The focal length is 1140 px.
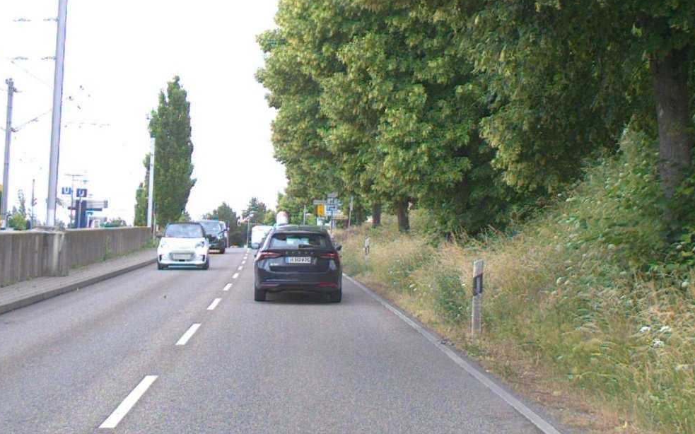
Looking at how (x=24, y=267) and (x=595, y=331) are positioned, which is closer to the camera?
(x=595, y=331)

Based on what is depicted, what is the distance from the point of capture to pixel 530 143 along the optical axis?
589 inches

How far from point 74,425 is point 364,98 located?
17.7m

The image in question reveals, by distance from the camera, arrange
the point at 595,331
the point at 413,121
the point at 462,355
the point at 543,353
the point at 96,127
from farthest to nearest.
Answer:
the point at 96,127 > the point at 413,121 > the point at 462,355 > the point at 543,353 > the point at 595,331

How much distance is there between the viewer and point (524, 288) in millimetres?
16463

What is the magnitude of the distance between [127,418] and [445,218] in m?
21.0

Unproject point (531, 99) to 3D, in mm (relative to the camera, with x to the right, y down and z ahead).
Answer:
(2385, -1457, 14876)

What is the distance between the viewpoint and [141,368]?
1215cm

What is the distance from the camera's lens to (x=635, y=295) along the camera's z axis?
39.3 feet

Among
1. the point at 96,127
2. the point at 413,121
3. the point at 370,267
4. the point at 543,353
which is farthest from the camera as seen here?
the point at 96,127

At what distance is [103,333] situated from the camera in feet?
52.7

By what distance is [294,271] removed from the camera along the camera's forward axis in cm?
2152

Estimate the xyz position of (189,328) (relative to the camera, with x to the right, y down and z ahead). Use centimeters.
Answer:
(-234, 158, 1694)

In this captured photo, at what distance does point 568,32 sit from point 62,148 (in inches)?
717

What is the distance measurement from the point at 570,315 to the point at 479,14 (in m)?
3.63

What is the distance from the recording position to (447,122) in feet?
83.6

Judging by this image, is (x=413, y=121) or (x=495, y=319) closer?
(x=495, y=319)

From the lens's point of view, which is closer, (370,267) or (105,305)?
(105,305)

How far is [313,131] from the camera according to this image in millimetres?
41752

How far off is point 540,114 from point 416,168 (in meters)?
10.4

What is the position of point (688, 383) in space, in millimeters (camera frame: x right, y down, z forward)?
(2615, 1214, 8817)

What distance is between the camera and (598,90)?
1569 cm

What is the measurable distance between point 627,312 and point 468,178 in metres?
16.6
